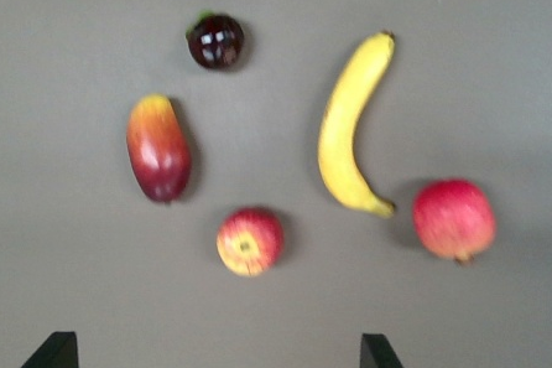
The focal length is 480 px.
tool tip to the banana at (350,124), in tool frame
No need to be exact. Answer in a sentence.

To land the fingertips on the banana at (350,124), translate the gripper 115 mm right, 87 mm up and 342 mm forward.

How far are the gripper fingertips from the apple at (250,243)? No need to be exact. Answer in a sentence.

Measured at the fingertips, my distance to the apple at (250,243) is 336 mm.

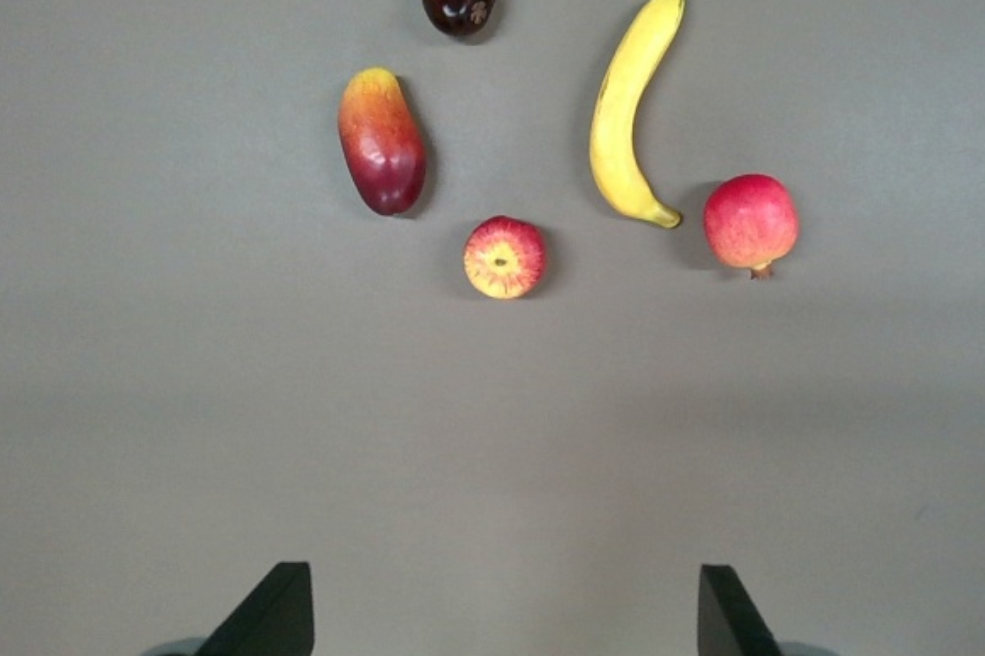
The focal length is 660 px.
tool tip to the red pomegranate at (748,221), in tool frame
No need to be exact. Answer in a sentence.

To land the fingertips on the red pomegranate at (748,221), translate the gripper 171 mm right, 134 mm up and 372 mm forward.

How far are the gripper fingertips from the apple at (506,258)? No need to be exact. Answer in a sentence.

Measured at the fingertips, my distance to the apple at (506,258) is 408 mm.

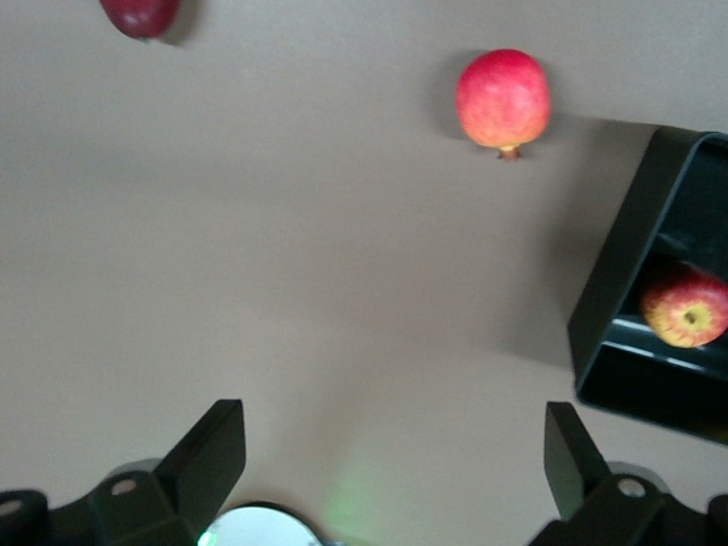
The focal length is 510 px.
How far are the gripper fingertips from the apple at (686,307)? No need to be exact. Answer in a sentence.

Measured at the fingertips, my distance to the apple at (686,307) is 351 mm.

